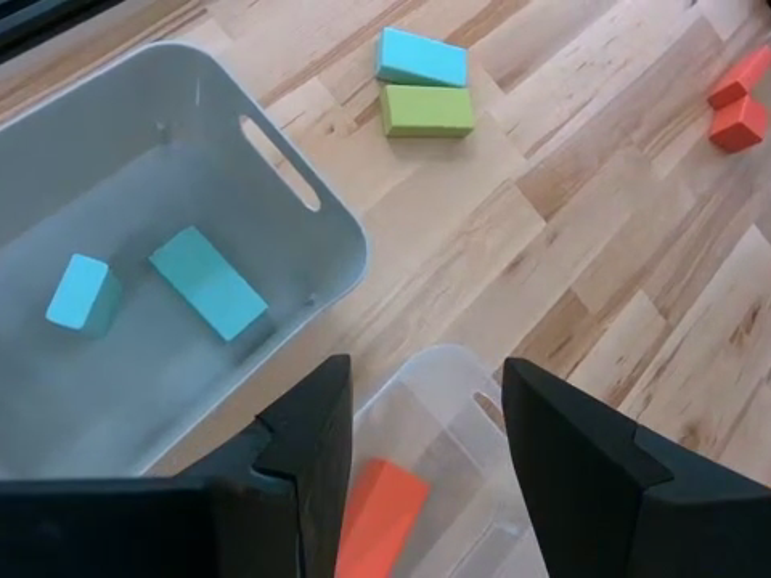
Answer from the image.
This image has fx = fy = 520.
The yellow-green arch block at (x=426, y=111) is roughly 1.3 in across.
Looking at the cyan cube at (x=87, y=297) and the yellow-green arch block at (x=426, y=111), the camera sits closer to the cyan cube.
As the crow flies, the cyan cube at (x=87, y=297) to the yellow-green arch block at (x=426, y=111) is 9.1 in.
